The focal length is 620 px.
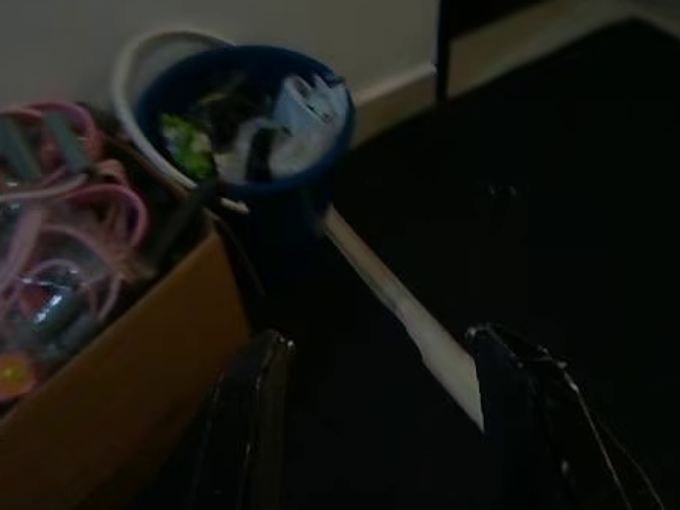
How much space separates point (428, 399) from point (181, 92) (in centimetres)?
58.9

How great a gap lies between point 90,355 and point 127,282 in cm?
8.7

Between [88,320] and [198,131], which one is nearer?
[88,320]

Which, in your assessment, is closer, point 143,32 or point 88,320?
point 88,320

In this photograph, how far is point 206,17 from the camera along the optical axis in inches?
37.73

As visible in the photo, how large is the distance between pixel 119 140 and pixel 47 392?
1.181 ft

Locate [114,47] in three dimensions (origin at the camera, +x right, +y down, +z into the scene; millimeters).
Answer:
(-326, -299, 912)

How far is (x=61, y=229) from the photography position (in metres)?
0.701

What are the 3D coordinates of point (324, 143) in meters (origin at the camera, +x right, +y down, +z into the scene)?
(-0.021, -0.156, 0.887)

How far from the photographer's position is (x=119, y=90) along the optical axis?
32.02 inches

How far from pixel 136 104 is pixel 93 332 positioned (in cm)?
38.3

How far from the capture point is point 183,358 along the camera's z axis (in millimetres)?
773

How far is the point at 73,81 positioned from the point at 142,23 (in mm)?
130

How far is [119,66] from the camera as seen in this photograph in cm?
83.1

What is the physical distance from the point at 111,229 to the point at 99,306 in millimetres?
114

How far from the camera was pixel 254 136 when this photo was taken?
0.895 m

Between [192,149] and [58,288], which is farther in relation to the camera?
[192,149]

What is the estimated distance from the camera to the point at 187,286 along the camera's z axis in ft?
2.370

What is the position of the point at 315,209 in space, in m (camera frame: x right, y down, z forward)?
(-0.036, -0.068, 0.949)

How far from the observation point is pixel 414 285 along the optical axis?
3.500 ft

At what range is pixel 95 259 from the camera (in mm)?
685
